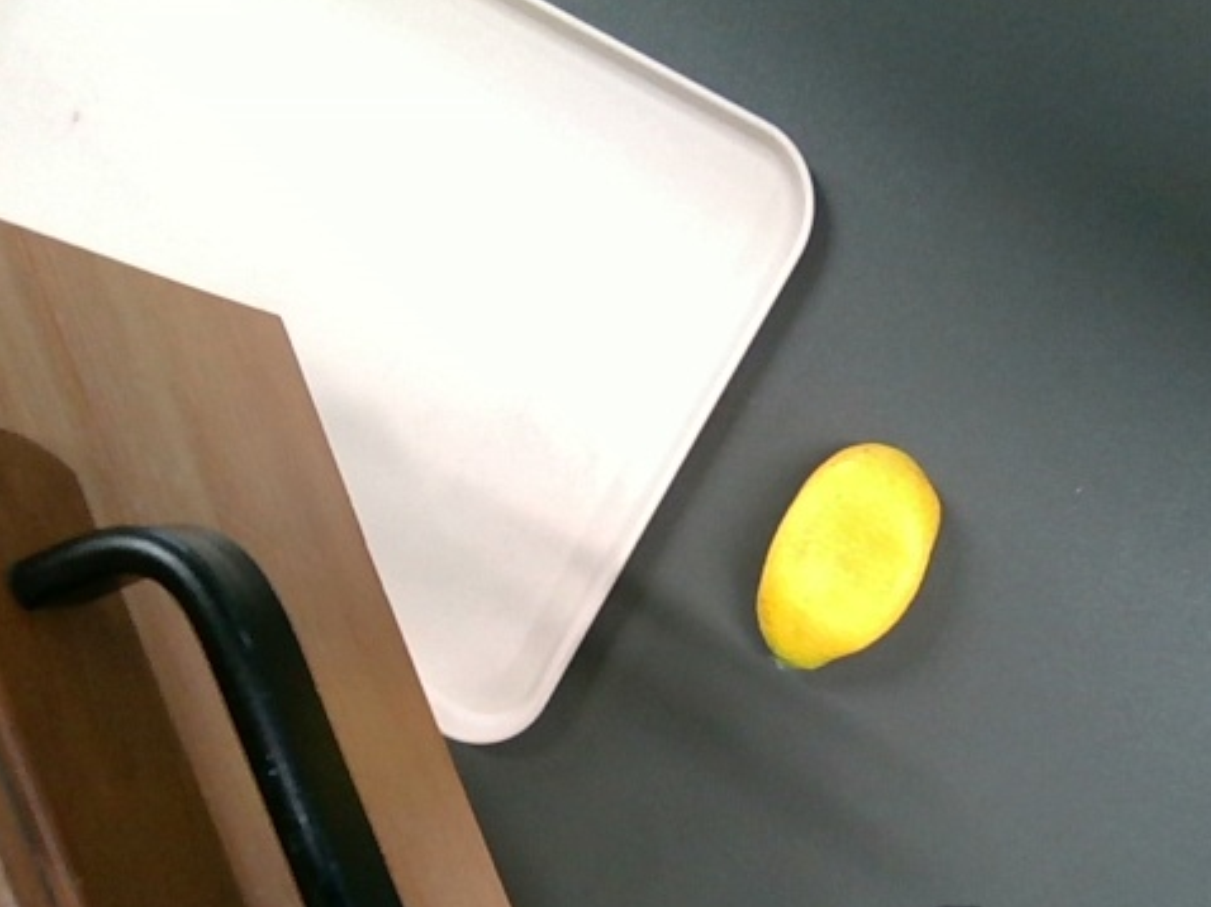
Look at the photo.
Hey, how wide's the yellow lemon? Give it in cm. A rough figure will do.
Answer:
5
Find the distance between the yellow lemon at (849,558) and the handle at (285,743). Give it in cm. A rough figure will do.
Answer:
24
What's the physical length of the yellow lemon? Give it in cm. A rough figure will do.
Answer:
9
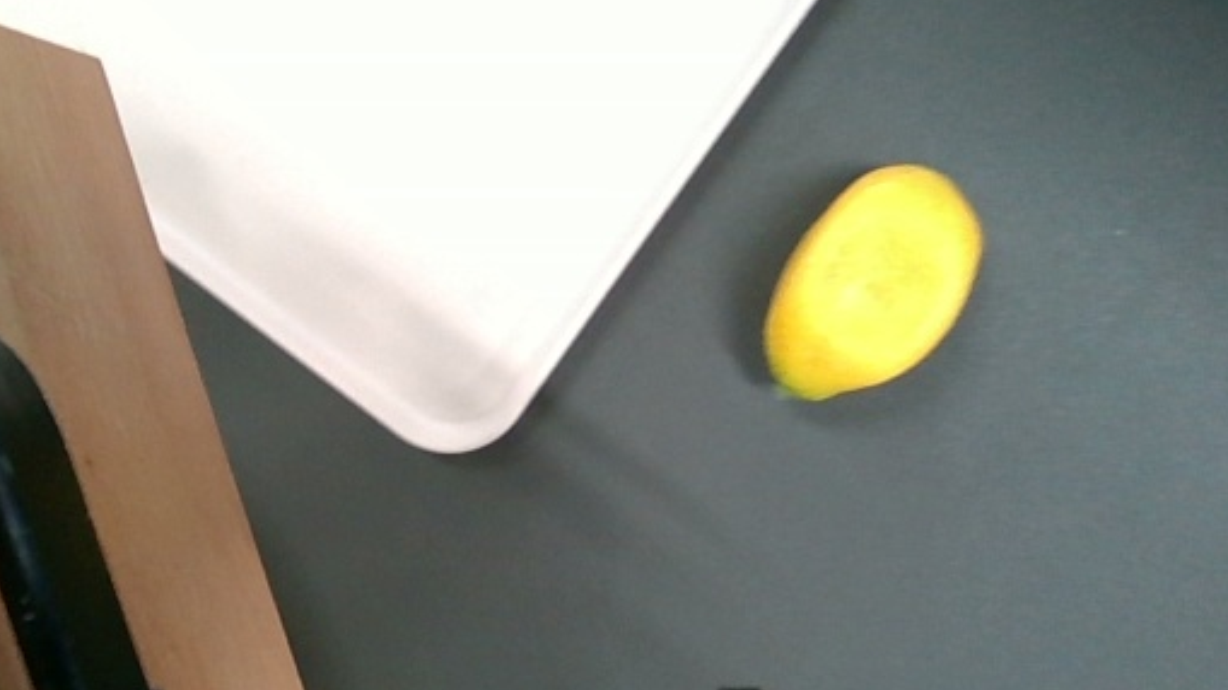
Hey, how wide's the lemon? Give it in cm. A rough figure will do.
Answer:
6
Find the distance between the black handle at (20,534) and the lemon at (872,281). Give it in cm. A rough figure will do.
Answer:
27
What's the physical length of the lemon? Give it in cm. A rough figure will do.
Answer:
9
